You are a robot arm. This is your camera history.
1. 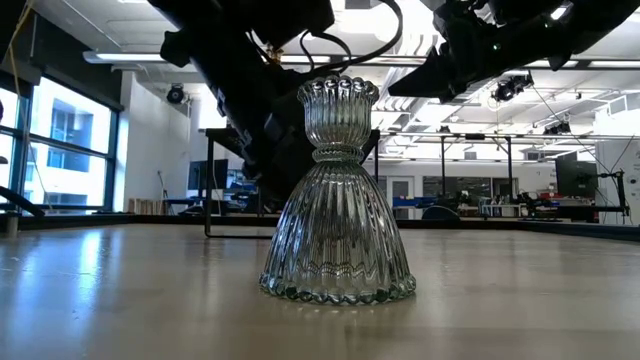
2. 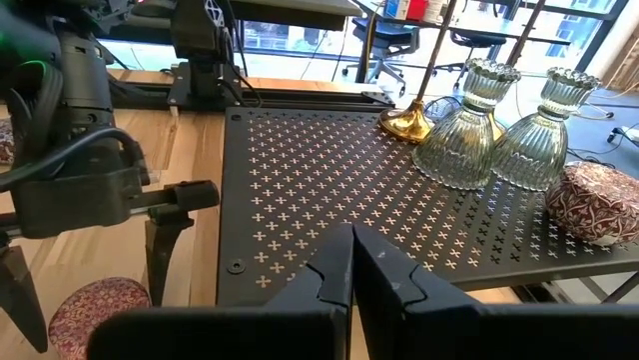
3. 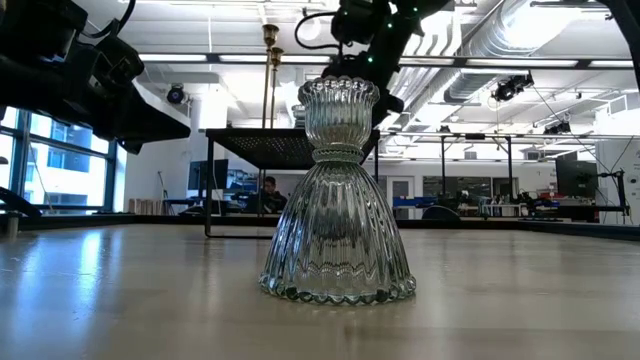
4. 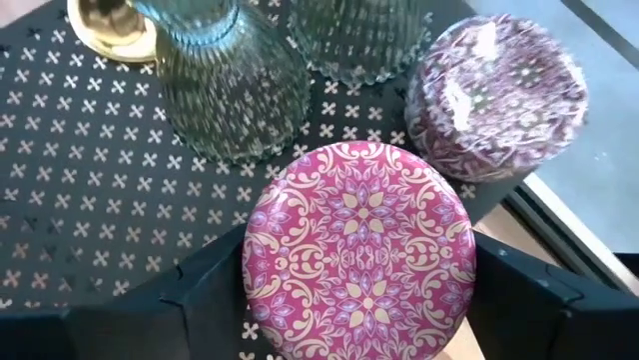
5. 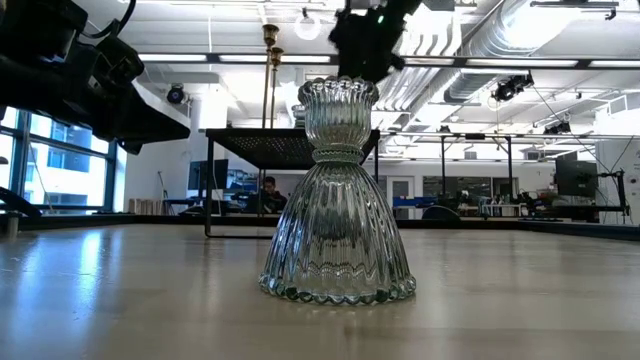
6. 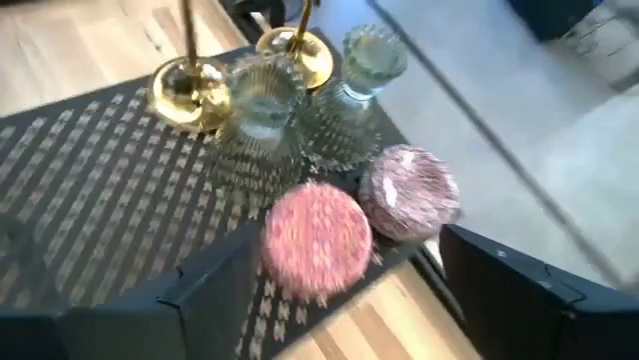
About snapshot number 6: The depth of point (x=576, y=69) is 216.3 centimetres.
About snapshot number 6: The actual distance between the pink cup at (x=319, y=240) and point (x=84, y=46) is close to 40.5 centimetres.
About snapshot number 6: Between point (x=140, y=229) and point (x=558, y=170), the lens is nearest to point (x=140, y=229).
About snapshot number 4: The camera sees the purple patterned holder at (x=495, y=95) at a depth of 11.5 centimetres.
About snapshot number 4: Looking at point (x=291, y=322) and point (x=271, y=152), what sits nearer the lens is point (x=291, y=322).
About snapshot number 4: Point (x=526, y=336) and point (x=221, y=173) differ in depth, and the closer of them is point (x=526, y=336).
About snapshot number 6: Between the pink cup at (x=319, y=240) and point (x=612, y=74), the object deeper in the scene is point (x=612, y=74).
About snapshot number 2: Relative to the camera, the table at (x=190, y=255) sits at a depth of 33.3 centimetres.
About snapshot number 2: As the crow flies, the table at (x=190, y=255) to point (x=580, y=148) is 352.0 centimetres.
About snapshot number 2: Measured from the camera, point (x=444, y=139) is 26.8 centimetres away.
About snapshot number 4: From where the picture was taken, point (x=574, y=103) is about 11.6 centimetres away.
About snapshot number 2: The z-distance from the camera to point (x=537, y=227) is 23.3 centimetres.
